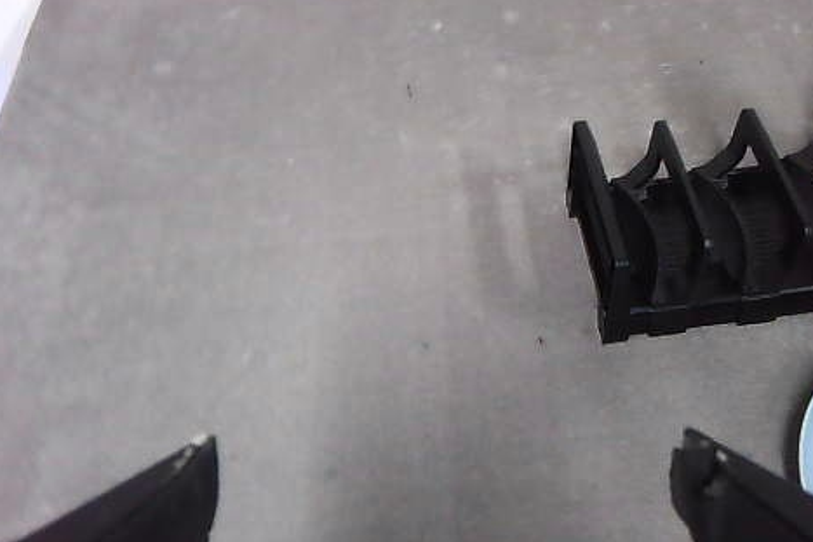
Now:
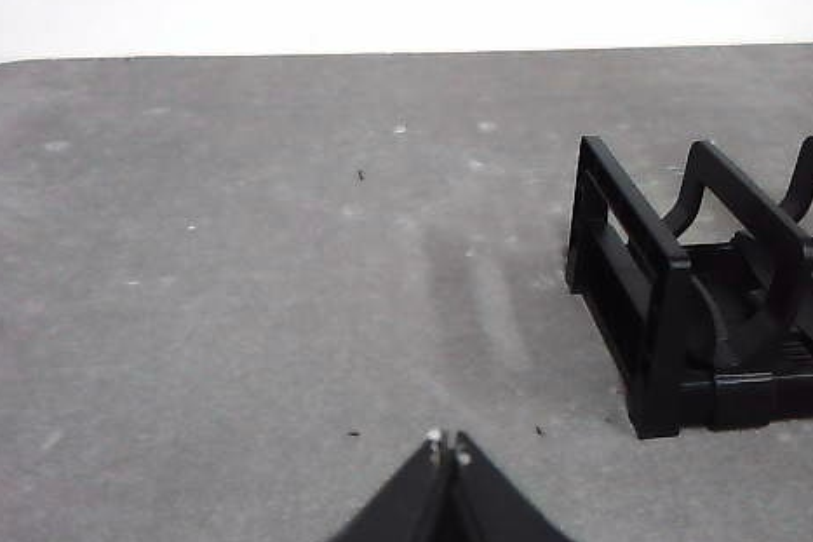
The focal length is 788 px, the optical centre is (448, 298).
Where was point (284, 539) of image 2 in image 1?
[394, 419]
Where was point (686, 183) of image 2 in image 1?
[652, 144]
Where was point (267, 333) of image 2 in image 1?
[361, 265]
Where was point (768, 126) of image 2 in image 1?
[758, 1]
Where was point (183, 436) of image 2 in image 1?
[324, 351]
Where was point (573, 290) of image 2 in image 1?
[571, 215]
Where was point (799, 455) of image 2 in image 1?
[701, 352]
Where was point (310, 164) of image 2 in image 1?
[368, 79]
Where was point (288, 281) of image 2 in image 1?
[368, 214]
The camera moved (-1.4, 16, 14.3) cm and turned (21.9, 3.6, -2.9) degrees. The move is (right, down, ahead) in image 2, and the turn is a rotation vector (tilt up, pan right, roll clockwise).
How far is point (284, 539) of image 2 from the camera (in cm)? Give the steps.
Same point in image 1: (394, 419)
Lens distortion: small
With the camera's turn undone = (394, 419) rotated by (-21.9, -3.6, 2.9) degrees = (316, 762)
Parallax in y = 762 - 539 = 223 px
Pixels from centre = 762 - 298 = 464 px
Depth = (focal length * move down - pixels from centre * move ahead) / parallax = (788 * 16 - 464 * 14.3) / 223 = (12608 - 6635.2) / 223 = 5972.8 / 223 = 26.8 cm
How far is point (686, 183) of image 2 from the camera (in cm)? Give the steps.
Same point in image 1: (652, 144)
Lens distortion: small
With the camera's turn undone = (652, 144) rotated by (-21.9, -3.6, 2.9) degrees = (599, 458)
Parallax in y = 458 - 183 = 275 px
Pixels from centre = 458 - 298 = 160 px
Depth = (focal length * move down - pixels from centre * move ahead) / parallax = (788 * 16 - 160 * 14.3) / 275 = (12608 - 2288) / 275 = 10320 / 275 = 37.5 cm
